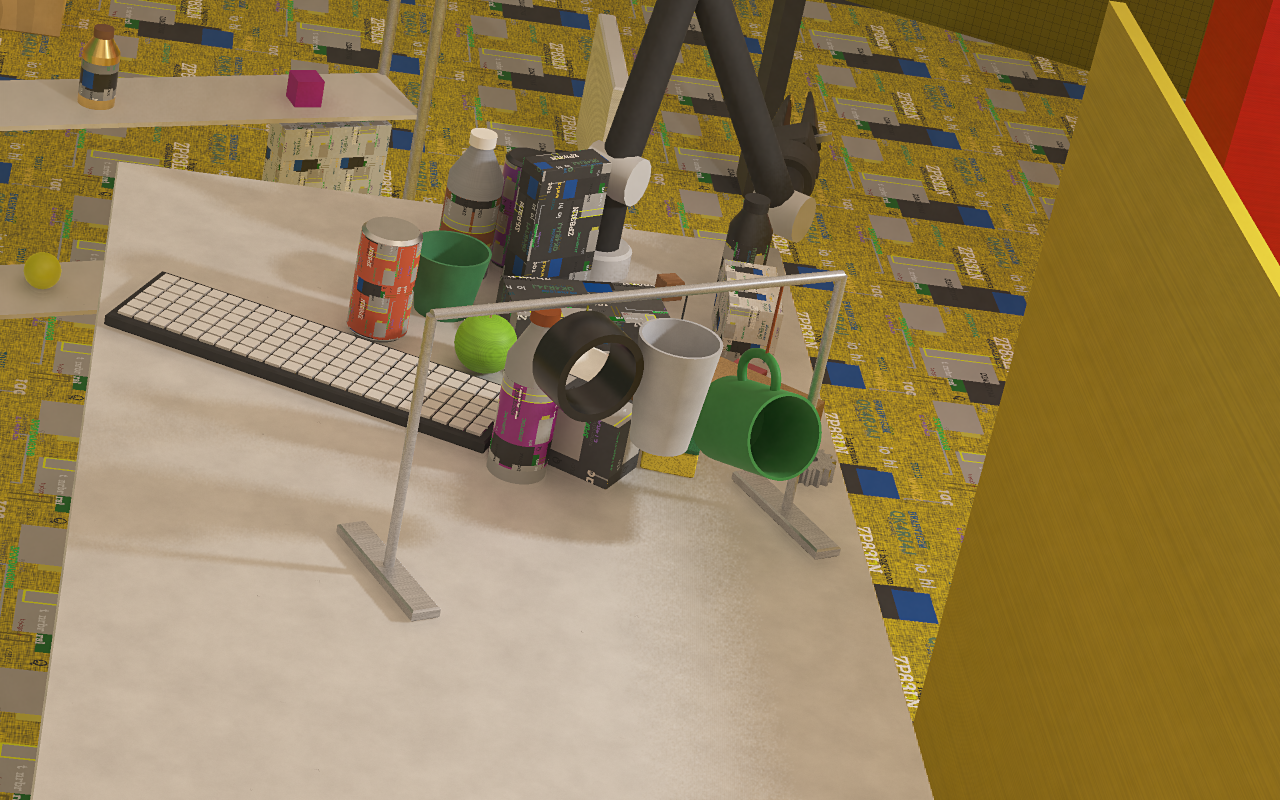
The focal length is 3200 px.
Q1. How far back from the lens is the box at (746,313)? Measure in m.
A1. It's 3.51 metres away.

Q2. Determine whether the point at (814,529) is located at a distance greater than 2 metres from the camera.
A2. yep

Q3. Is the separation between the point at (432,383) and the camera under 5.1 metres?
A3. yep

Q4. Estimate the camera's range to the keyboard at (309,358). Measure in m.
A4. It's roughly 3.34 metres from the lens.

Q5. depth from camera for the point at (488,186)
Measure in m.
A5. Somewhere near 3.55 metres.

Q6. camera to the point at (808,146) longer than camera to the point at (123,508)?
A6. yep

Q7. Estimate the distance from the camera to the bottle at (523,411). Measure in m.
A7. Around 3.18 metres.

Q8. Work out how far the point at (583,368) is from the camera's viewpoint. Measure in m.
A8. Its depth is about 3.46 metres.

